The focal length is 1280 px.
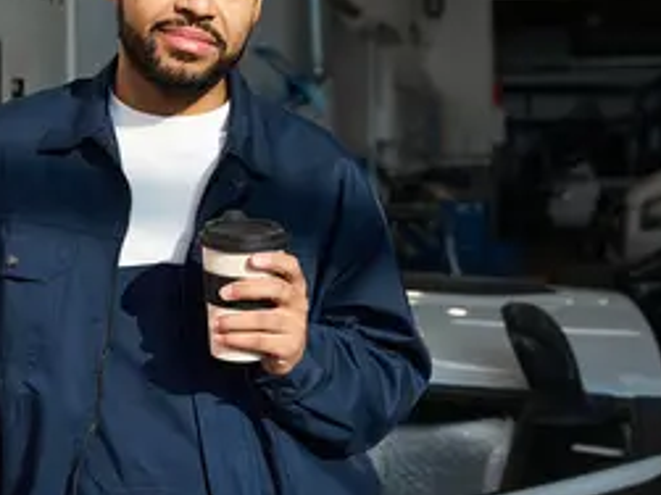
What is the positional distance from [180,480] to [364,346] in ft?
0.86

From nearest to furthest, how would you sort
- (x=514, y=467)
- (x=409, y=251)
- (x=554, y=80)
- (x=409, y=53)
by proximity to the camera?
(x=514, y=467) → (x=409, y=251) → (x=409, y=53) → (x=554, y=80)

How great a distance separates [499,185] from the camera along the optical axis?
13537mm

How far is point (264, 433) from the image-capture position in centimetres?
149

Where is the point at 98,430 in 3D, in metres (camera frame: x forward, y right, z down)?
(1.47, -0.27, 0.21)

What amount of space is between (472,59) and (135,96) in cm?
1242

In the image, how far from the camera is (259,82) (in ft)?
21.4

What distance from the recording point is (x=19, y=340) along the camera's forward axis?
58.2 inches

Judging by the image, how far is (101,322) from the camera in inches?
58.4

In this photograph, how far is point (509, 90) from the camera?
50.9ft

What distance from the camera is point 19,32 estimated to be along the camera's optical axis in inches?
120

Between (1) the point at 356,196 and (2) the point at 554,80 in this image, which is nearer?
(1) the point at 356,196

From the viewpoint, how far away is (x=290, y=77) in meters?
6.27

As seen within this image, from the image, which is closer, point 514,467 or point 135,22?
point 135,22

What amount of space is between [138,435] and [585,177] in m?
13.1

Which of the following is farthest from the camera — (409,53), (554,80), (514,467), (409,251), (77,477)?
(554,80)

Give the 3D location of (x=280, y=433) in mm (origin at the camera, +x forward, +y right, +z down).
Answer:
(1493, -59, 214)

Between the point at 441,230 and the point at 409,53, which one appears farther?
the point at 409,53

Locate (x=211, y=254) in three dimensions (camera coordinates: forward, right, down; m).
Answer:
(1.28, -0.12, 0.01)

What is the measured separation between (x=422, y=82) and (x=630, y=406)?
33.0 ft

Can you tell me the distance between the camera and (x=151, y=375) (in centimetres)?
148

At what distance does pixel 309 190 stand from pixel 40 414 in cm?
41

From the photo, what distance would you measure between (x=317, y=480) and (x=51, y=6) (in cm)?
210
